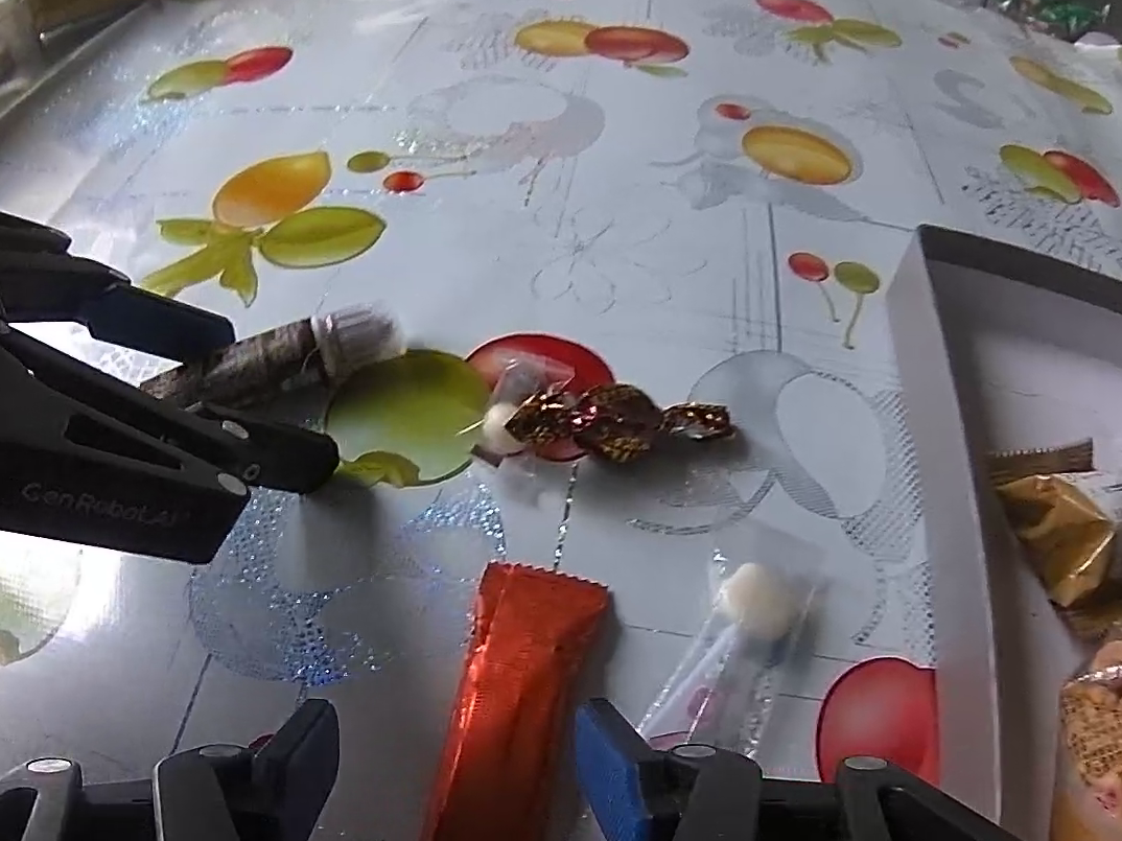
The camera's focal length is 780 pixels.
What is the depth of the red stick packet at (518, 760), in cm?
18.2
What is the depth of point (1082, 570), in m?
0.160
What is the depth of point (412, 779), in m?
0.184
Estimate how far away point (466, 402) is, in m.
0.245
